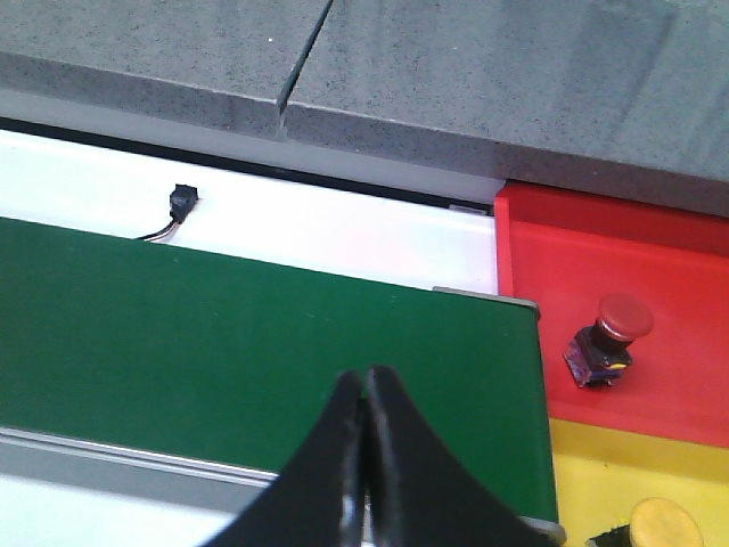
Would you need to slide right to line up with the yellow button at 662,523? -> yes
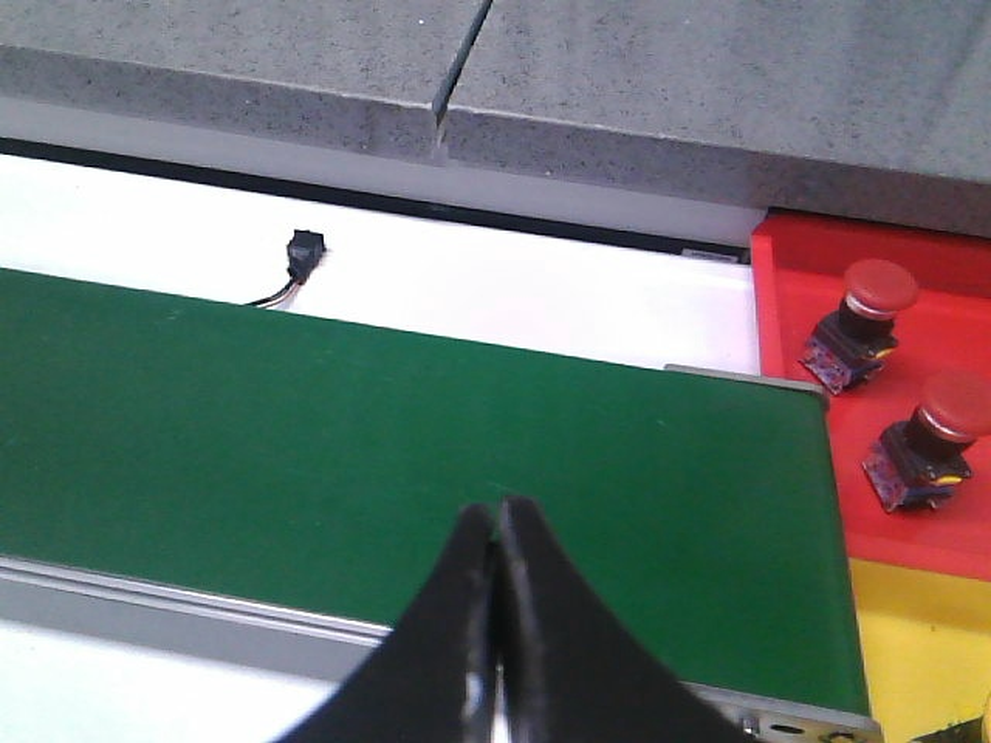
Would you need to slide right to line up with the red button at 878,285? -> yes
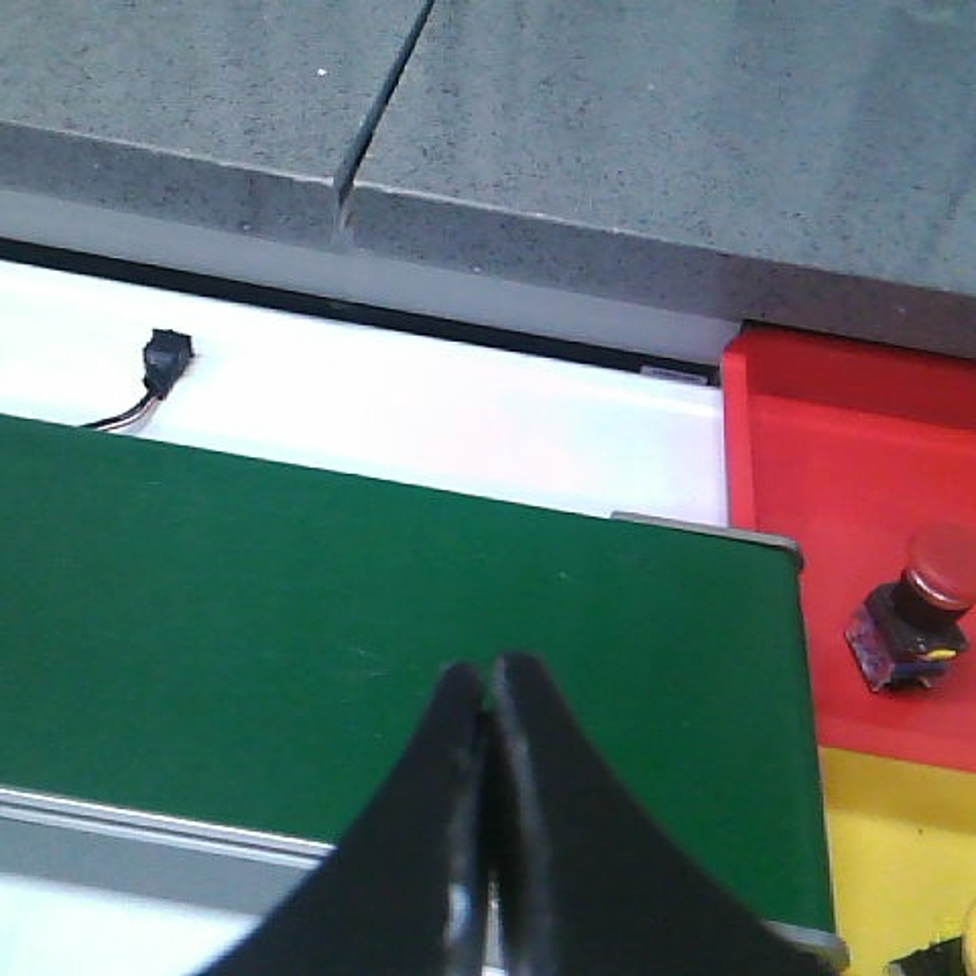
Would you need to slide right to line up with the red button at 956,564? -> yes
